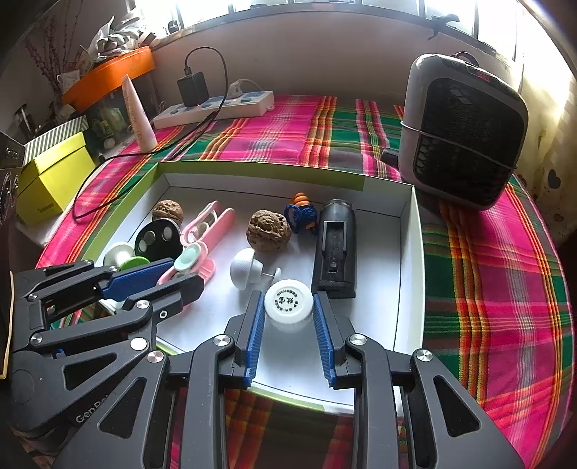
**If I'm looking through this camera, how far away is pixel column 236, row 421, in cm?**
9.2 cm

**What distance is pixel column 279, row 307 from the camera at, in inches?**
4.4 in

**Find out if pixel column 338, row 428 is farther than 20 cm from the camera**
Nope

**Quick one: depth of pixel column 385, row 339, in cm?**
11.2 cm

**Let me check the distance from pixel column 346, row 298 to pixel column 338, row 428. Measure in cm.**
8.0 cm

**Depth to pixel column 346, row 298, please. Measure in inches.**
5.2 in

